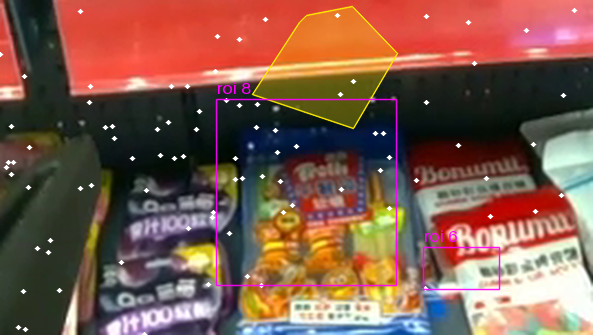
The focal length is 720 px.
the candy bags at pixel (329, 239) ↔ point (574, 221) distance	22 cm
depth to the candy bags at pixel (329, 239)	63 cm
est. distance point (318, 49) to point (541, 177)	43 cm
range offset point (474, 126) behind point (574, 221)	11 cm
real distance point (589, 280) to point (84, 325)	44 cm
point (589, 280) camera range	62 cm
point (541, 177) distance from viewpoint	68 cm
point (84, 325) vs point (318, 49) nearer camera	Point (318, 49)
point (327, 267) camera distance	62 cm
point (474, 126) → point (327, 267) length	24 cm
